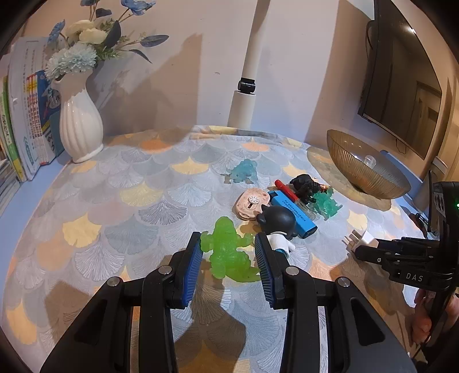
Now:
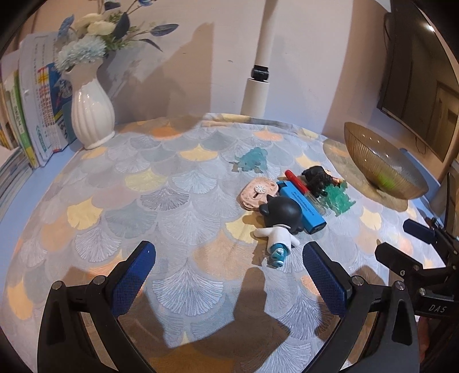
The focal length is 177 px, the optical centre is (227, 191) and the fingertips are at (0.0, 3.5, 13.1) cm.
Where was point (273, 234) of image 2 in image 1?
[272, 241]
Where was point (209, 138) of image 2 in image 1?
[199, 151]
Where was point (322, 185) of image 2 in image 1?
[311, 192]
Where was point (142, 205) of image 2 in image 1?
[142, 220]
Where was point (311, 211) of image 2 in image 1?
[303, 217]
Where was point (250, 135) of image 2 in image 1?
[238, 147]
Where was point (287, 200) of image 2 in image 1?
[281, 209]
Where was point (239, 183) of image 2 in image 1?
[233, 194]
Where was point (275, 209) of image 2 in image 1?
[271, 217]
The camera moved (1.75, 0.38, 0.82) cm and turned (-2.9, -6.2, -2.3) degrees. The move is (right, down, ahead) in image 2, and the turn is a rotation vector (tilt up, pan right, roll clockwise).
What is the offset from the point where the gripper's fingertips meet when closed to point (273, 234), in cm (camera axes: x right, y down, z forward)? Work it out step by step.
In image 1: (272, 241)
Lens distortion: small
Corrected for the turn = (272, 241) rotated by (2.9, 6.2, 2.3) degrees = (290, 235)
Disparity in x = 290 - 273 = 17 px
Pixels from centre = 290 - 227 = 63 px
Depth = (focal length × move right - pixels from centre × move ahead) / disparity = (177 × 1.75 - 63 × 0.82) / 17 = (309.75 - 51.66) / 17 = 258.09 / 17 = 15.2 cm
Right of the camera ≈ 4.1 cm
Down from the camera ≈ 3.9 cm
Offset = (right, down, depth) - fingertips = (4.1, 3.9, 15.2) - (0.0, 3.5, 13.1) = (4.1, 0.4, 2.1) cm
Between the fingers? no
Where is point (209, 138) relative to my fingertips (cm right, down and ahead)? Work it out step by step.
In image 1: (199, 151)
Lens distortion: small
Corrected for the turn = (199, 151) rotated by (2.9, 6.2, 2.3) degrees = (220, 141)
Disparity in x = 220 - 209 = 11 px
Pixels from centre = 220 - 227 = -7 px
Depth = (focal length × move right - pixels from centre × move ahead) / disparity = (177 × 1.75 - (-7) × 0.82) / 11 = (309.75 - (-5.74)) / 11 = 315.49 / 11 = 28.7 cm
Right of the camera ≈ -3.0 cm
Down from the camera ≈ -9.0 cm
Offset = (right, down, depth) - fingertips = (-3.0, -9.0, 28.7) - (0.0, 3.5, 13.1) = (-3.0, -12.5, 15.6) cm
Between the fingers? no
